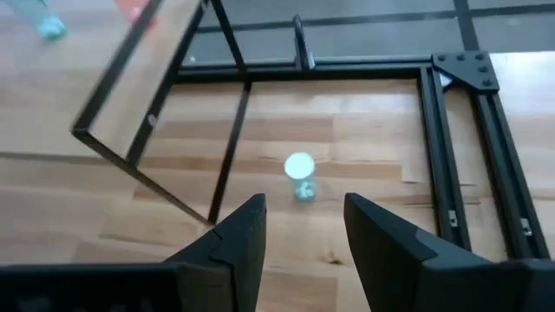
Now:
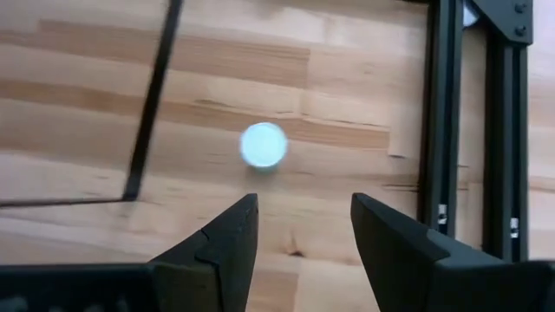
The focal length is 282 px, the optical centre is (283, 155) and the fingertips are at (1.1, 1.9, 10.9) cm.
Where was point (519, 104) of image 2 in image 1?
[502, 132]
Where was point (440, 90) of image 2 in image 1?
[432, 130]
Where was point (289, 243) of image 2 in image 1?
[327, 253]
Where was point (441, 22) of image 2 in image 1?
[424, 86]
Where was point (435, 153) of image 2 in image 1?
[438, 173]
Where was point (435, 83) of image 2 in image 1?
[428, 126]
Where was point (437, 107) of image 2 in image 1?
[433, 141]
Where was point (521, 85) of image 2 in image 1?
[500, 119]
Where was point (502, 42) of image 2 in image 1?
[475, 92]
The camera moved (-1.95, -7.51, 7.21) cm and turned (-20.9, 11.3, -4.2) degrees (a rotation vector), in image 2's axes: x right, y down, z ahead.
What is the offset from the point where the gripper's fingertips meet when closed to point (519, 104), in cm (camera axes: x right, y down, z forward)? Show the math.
Same point in image 1: (502, 132)
Lens distortion: small
Without the rotation = (502, 132) rotated by (20.9, -11.3, 4.2) degrees = (442, 45)
Disparity in x = 442 - 519 = -77 px
Pixels from centre = 442 - 283 = 159 px
Depth = (focal length * move right - pixels from centre * move ahead) / disparity = (282 * (-1.95) - 159 * 7.21) / (-77) = (-549.9 - 1146.39) / (-77) = -1696.29 / (-77) = 22.0 cm
Right of the camera: about 18.6 cm
Down from the camera: about -4.1 cm
Offset = (right, down, depth) - fingertips = (18.6, -4.1, 22.0) - (1.1, 1.9, 10.9) = (17.5, -6.0, 11.1) cm
Would the fingertips close on that exact spot? no
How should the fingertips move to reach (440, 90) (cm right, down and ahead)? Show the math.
Same point in image 1: (432, 130)
Lens distortion: small
Without the rotation = (432, 130) rotated by (20.9, -11.3, 4.2) degrees = (382, 34)
Disparity in x = 382 - 440 = -58 px
Pixels from centre = 382 - 283 = 99 px
Depth = (focal length * move right - pixels from centre * move ahead) / disparity = (282 * (-1.95) - 99 * 7.21) / (-58) = (-549.9 - 713.79) / (-58) = -1263.69 / (-58) = 21.8 cm
Right of the camera: about 12.3 cm
Down from the camera: about -5.1 cm
Offset = (right, down, depth) - fingertips = (12.3, -5.1, 21.8) - (1.1, 1.9, 10.9) = (11.2, -7.0, 10.9) cm
Would the fingertips close on that exact spot? no
